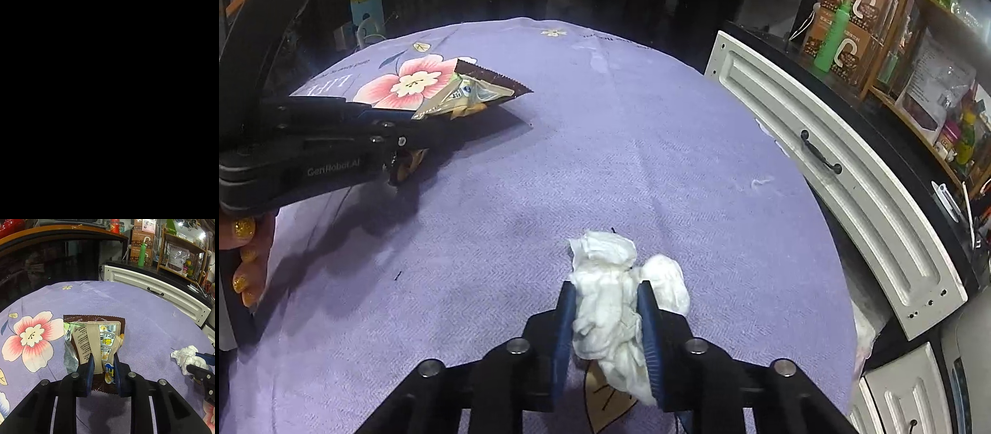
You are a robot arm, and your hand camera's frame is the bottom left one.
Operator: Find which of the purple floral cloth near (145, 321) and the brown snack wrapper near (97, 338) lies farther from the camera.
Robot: the purple floral cloth
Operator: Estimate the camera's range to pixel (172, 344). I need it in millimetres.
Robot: I'd estimate 174 millimetres.
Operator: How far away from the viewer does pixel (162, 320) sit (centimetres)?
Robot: Close to 22.5 centimetres.
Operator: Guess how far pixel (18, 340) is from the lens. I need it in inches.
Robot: 6.0 inches.
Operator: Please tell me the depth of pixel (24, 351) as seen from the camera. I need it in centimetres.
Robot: It's 13.9 centimetres away.
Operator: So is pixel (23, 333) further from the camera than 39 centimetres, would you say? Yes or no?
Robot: no
